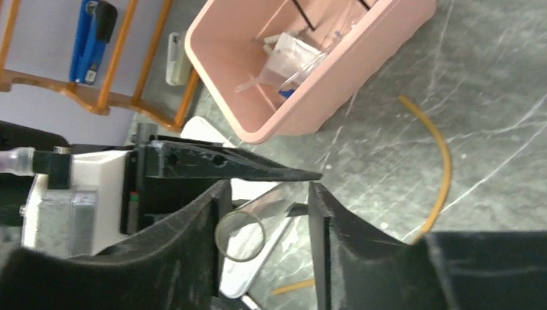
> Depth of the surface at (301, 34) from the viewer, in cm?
approx. 52.3 centimetres
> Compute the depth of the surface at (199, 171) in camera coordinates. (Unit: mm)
approx. 211 millimetres
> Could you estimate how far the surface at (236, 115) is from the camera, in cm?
approx. 40.8 centimetres
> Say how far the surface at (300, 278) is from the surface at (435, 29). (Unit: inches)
approx. 15.6 inches
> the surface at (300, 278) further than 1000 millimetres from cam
no
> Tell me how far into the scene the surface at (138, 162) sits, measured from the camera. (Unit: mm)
approx. 200 millimetres
